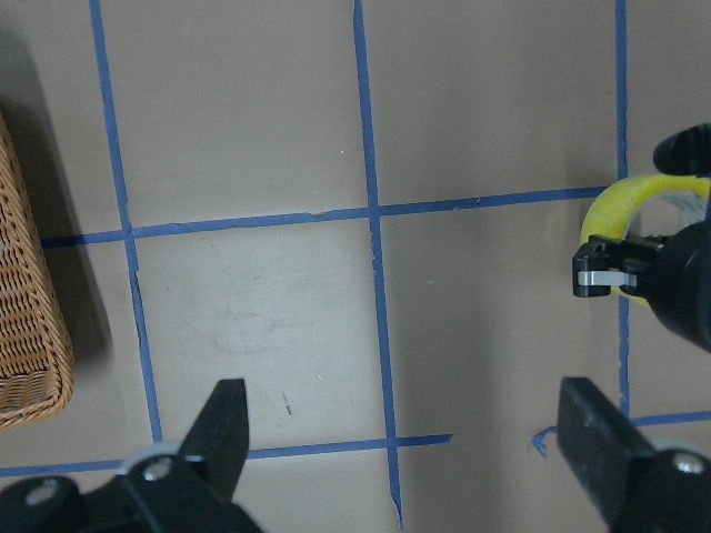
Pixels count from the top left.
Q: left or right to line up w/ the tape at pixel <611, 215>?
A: Pretty sure it's right.
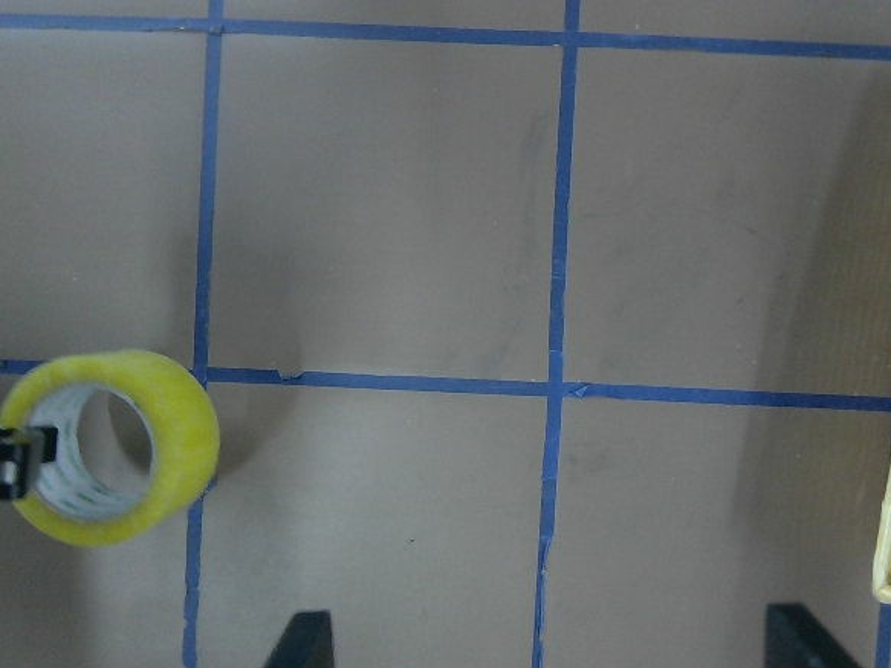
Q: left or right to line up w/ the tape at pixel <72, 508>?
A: Pretty sure it's left.
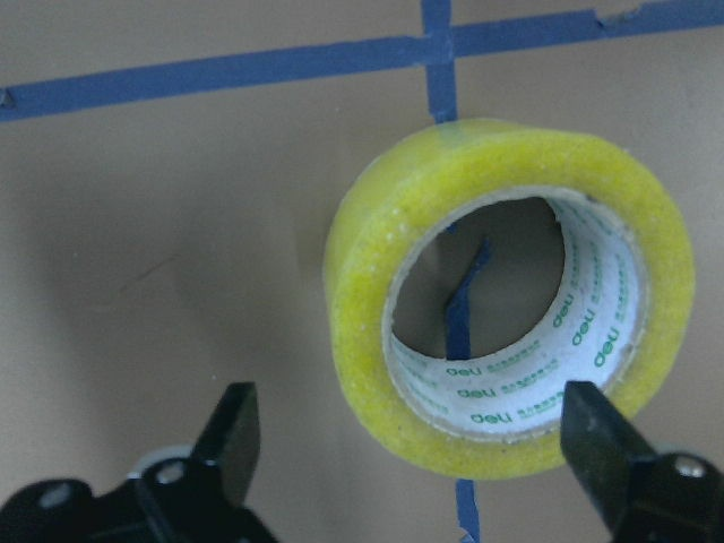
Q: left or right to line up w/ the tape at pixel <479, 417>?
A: Pretty sure it's right.
